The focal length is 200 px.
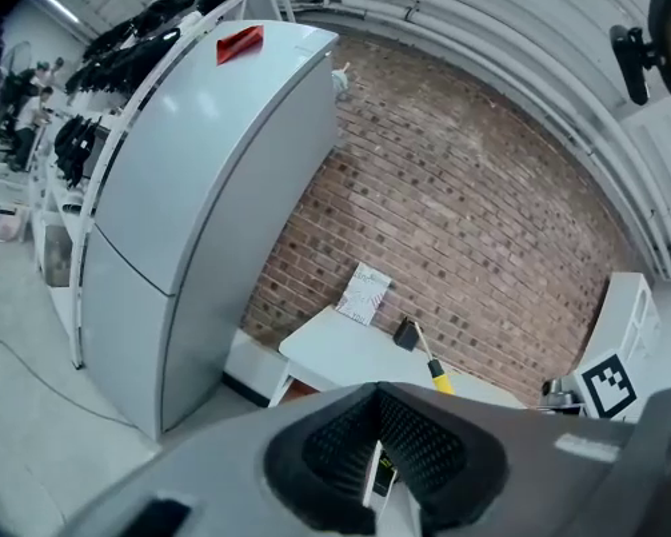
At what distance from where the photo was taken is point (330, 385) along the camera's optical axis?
0.448 metres

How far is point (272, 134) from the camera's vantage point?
21.27 inches

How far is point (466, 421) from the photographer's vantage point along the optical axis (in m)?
0.046

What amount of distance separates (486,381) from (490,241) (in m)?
0.850

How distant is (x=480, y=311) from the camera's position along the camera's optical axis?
2.980 feet

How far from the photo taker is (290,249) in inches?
41.91

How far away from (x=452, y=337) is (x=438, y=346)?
98 mm

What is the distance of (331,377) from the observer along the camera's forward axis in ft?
1.328

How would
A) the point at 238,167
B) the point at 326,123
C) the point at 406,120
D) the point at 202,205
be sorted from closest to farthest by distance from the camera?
the point at 202,205
the point at 238,167
the point at 326,123
the point at 406,120

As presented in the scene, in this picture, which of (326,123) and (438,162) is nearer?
(326,123)

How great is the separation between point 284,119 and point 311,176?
0.431 meters

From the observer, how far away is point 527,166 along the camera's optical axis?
0.865m

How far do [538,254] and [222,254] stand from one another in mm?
1592

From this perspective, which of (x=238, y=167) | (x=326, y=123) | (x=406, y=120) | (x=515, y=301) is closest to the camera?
(x=238, y=167)

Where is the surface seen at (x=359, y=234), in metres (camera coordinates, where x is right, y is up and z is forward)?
(0.119, 0.175, 1.015)

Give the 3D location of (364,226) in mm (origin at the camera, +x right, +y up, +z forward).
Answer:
(146, 216, 1011)

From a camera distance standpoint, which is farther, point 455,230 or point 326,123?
point 455,230

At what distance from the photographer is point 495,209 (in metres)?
0.902

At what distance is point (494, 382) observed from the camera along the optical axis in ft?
2.877

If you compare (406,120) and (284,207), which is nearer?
(284,207)

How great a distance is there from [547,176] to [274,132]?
1.600m

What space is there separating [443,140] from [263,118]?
39.15 inches

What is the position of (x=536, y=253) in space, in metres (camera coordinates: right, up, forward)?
(1.195, 0.121, 0.852)
